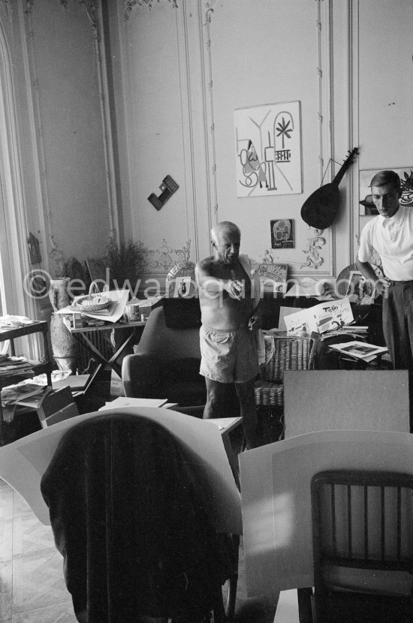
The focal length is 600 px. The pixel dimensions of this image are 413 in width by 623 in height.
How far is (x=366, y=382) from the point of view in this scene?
6.37 feet

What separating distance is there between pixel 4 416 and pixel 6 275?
5.16 ft

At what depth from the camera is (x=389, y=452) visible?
4.25 ft

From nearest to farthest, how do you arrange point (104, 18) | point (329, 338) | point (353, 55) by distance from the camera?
point (329, 338) → point (353, 55) → point (104, 18)

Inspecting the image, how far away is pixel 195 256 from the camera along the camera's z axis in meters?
6.41

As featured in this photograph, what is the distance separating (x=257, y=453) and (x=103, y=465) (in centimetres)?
49

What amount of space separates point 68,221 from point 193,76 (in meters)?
1.94

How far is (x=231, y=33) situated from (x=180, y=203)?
1.72 metres

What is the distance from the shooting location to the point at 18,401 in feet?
14.0

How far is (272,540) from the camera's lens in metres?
1.37

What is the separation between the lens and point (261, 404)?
4.20m

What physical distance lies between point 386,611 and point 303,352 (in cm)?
286

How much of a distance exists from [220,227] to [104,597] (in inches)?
80.5

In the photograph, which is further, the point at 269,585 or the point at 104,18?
the point at 104,18

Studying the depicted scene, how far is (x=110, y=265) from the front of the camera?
6.48m

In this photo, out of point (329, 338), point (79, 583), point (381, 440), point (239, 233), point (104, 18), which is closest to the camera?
point (381, 440)

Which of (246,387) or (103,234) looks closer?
(246,387)

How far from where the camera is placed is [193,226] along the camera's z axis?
6.34 meters

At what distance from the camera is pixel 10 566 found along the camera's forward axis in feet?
9.12

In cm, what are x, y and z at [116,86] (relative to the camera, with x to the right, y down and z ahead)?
(-97, -242, 648)

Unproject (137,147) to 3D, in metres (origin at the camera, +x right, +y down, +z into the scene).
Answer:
(-0.75, -1.78, 6.51)

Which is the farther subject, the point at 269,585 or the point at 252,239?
the point at 252,239

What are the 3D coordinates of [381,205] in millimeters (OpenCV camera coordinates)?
(1019, -620, 3514)
